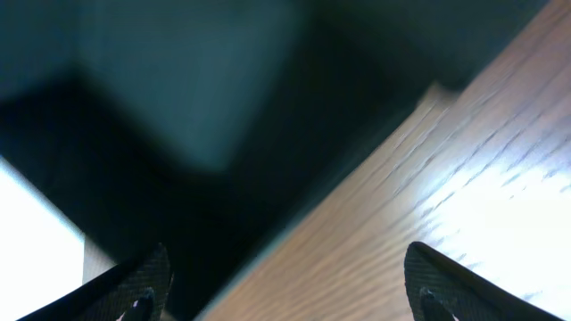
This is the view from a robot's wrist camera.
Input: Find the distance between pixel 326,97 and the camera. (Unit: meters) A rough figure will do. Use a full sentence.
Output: Along the camera's viewing axis, pixel 326,97 is 0.14 m out.
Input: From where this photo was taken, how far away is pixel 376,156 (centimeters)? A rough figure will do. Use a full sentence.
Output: Relative to the camera, pixel 376,156 sits at a depth of 15 cm.
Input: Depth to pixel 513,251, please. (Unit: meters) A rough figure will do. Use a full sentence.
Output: In this image, the depth of pixel 513,251 is roughly 0.14 m.
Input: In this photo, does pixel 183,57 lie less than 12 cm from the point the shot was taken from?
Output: No
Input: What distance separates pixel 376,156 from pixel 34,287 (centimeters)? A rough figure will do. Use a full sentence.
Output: distance from pixel 376,156 to pixel 34,287 is roughly 53 cm
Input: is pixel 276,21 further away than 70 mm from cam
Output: Yes
